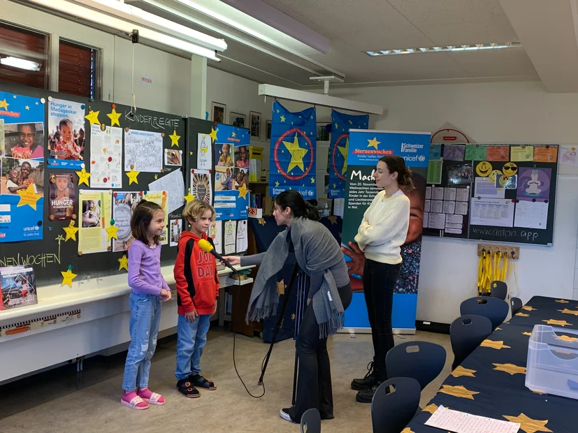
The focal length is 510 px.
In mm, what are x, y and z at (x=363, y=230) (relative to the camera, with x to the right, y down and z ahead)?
(548, 100, 3719)

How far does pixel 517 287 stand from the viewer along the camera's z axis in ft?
18.1

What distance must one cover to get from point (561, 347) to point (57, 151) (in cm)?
298

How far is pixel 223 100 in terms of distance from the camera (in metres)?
5.46

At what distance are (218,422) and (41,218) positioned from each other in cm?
170

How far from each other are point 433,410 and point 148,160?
2800 millimetres

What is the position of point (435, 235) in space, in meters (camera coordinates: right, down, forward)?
(1.70, 0.22, 5.89)

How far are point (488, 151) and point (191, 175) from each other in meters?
3.34

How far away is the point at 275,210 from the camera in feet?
10.8

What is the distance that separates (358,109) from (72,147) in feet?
11.0

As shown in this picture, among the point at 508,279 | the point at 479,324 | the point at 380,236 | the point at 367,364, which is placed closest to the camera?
the point at 479,324

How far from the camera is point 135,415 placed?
10.9ft

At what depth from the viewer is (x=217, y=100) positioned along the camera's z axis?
5.35 metres

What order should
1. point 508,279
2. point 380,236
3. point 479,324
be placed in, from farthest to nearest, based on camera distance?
1. point 508,279
2. point 380,236
3. point 479,324

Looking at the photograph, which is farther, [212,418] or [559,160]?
[559,160]

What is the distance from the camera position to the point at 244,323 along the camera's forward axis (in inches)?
204

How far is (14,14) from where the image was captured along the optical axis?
3346 mm

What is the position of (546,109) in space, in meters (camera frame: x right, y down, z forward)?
(2.74, -1.13, 5.40)

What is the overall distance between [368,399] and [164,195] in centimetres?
218

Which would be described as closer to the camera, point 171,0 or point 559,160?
point 171,0

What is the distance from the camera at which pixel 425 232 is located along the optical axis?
19.5ft

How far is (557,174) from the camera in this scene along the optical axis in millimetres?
5344

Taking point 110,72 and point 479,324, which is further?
point 110,72
